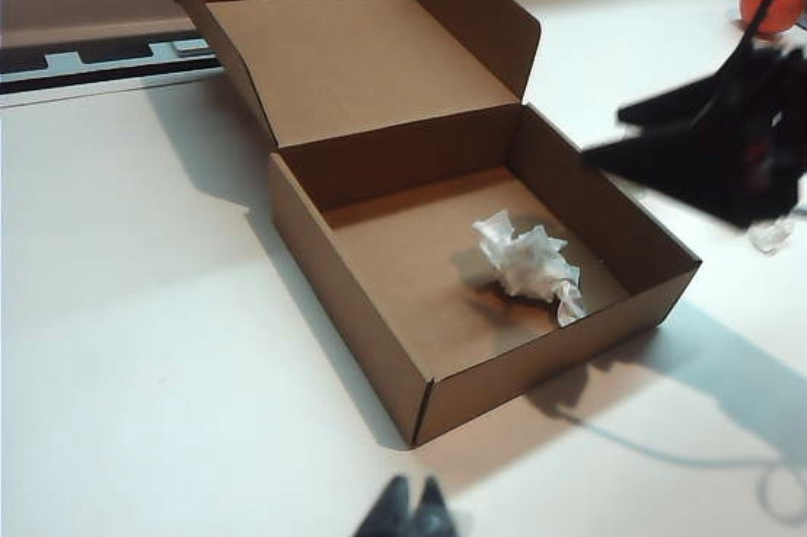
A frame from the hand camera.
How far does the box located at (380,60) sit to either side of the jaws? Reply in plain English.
Best guess: 2.7 inches to the left.
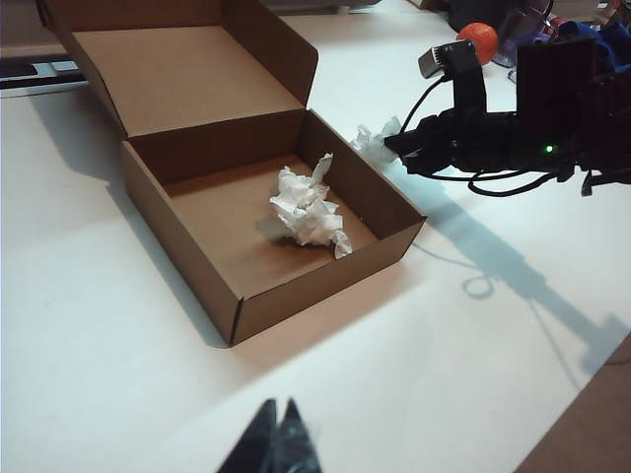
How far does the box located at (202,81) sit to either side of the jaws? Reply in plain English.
Best guess: 4.8 inches to the left.
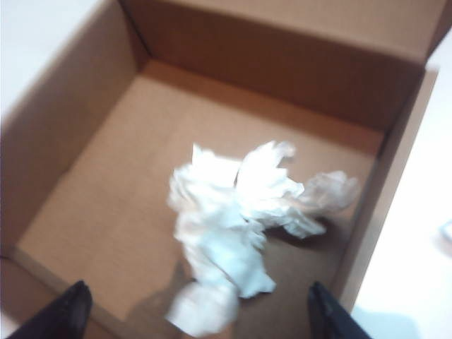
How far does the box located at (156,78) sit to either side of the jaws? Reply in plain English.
Best guess: 2.2 inches to the left.
